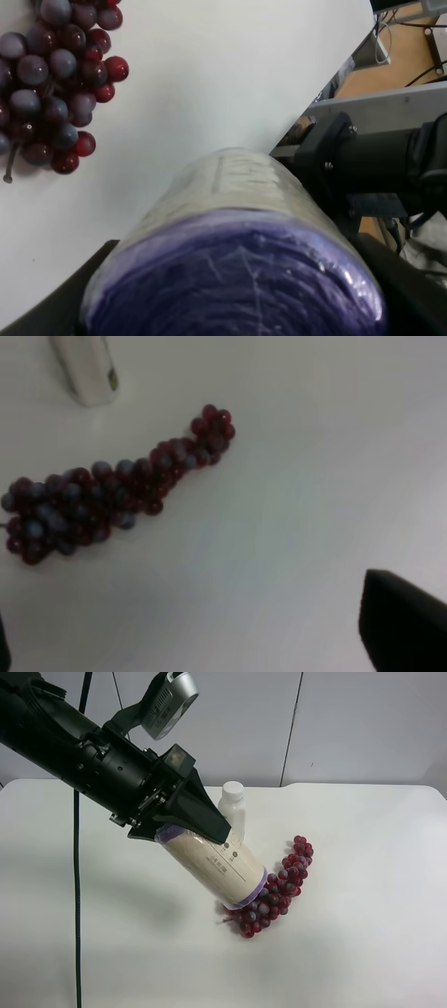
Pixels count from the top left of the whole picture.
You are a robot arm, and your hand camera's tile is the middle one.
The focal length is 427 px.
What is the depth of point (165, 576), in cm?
40.9
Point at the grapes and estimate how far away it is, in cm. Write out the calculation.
Location: (106, 497)
Endpoints: (8, 531), (229, 444)
Apparent size = sqrt((229 - 8)^2 + (531 - 444)^2) = 238 px
Physical size ≈ 23.9 cm
Depth = focal length * physical size / apparent size = 427 * 23.9 / 238 = 42.9 cm
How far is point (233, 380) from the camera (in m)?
0.54
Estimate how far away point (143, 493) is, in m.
0.41
